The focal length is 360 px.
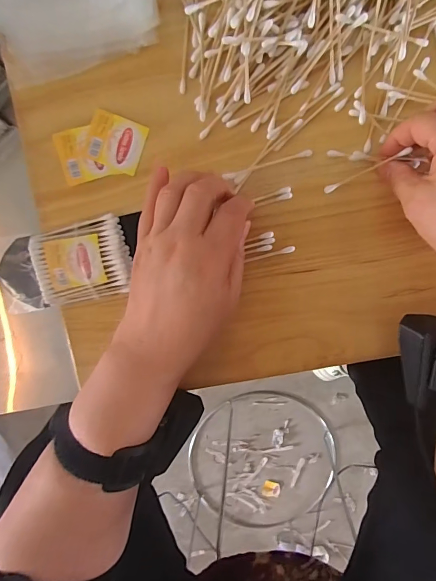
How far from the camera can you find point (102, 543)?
0.910 feet

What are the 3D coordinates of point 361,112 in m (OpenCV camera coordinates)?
(0.111, -0.138, 0.263)

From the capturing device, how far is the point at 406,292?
0.291 metres

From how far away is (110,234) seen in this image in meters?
0.299

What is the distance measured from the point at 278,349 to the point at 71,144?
236 mm

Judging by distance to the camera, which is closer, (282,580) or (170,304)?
(170,304)

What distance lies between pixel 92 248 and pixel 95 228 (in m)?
0.016

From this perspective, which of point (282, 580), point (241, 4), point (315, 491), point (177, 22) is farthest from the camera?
point (315, 491)

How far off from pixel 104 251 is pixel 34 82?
0.455 ft

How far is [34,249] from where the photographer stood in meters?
0.309

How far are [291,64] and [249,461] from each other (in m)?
0.841

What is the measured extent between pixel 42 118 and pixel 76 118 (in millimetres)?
25

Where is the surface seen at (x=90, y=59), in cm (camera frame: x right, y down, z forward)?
(-9.5, -17.7, 28.7)

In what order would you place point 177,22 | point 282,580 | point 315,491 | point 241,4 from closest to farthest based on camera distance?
point 241,4 → point 177,22 → point 282,580 → point 315,491

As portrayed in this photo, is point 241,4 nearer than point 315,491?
Yes

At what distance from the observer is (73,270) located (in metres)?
0.307

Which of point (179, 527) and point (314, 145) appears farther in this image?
point (179, 527)

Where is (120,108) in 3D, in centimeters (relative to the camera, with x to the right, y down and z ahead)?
(-7.4, -14.5, 29.5)

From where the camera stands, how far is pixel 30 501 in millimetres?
274

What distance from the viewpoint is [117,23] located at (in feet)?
0.881

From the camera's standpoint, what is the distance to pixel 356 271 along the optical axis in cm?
29.5

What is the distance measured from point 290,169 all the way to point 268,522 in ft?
2.932

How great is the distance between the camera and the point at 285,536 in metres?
0.881
